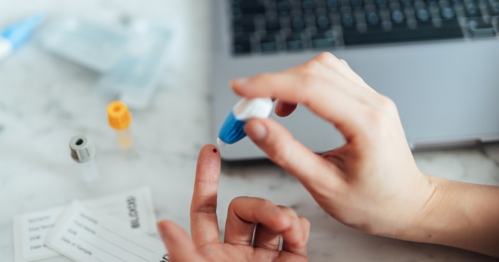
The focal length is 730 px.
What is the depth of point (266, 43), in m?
0.573
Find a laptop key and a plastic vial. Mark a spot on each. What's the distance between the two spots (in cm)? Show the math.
Laptop key: at (399, 34), depth ≈ 57.1 cm
Plastic vial: at (84, 158), depth ≈ 49.8 cm
Gap in the image plane ≈ 25.0 cm
Depth gap = 57.1 - 49.8 = 7.3 cm
Total distance = √(gap in the image plane² + depth gap²) = √(25.0² + 7.3²) = 26.0 cm
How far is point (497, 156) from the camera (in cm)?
54.1
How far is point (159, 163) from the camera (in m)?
0.543
